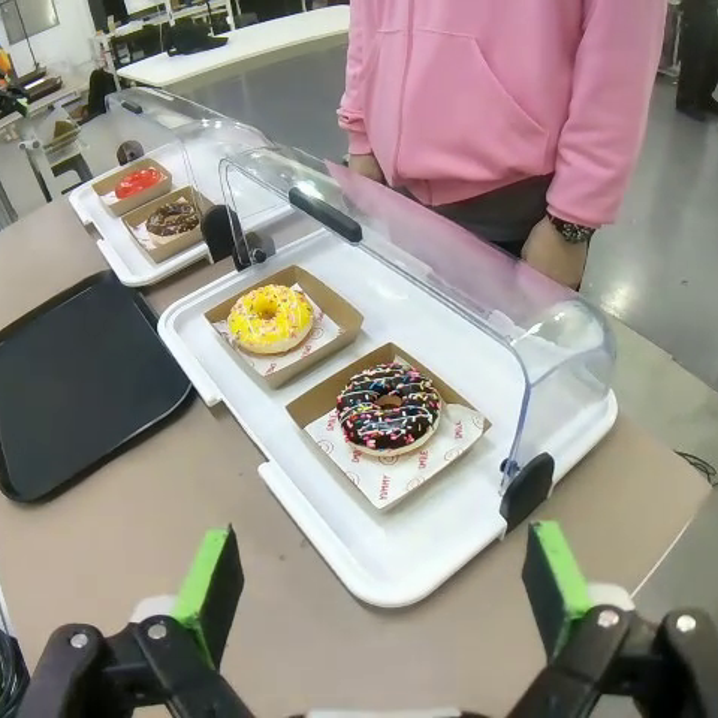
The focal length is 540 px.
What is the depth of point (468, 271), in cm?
36.5
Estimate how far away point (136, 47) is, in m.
3.403
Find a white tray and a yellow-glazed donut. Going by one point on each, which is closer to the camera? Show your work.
White tray: at (392, 557), depth ≈ 41.8 cm
Yellow-glazed donut: at (272, 317), depth ≈ 59.0 cm
Depths: 41.8 < 59.0
Closer: white tray
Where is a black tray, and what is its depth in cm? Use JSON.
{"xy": [80, 380], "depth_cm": 60.1}
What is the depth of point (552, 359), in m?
0.325
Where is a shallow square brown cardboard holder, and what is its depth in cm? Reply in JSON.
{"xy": [325, 298], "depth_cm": 61.4}
